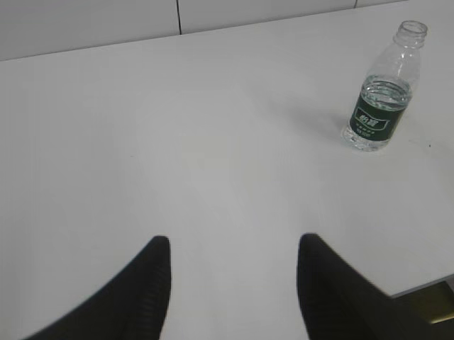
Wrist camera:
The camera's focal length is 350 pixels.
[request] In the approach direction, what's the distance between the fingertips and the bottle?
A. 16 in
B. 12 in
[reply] B
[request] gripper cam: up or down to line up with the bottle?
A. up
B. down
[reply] A
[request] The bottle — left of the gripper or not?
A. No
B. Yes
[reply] A
